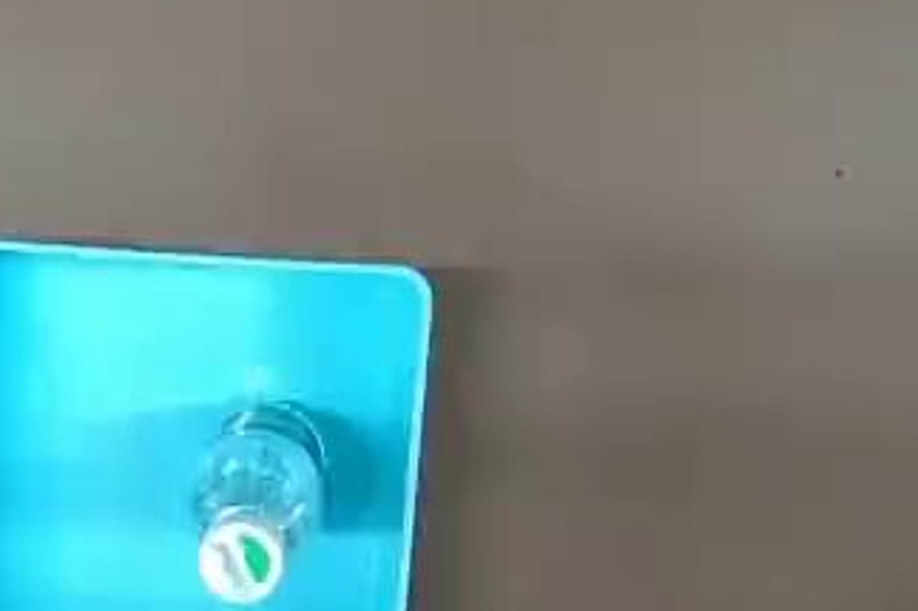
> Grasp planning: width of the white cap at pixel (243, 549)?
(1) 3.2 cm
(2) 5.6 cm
(1)
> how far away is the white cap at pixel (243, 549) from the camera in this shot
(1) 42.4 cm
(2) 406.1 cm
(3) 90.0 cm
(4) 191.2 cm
(1)
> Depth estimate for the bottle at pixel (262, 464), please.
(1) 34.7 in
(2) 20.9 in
(2)
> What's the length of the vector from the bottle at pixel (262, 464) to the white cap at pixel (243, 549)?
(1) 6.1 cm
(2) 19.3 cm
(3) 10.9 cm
(3)
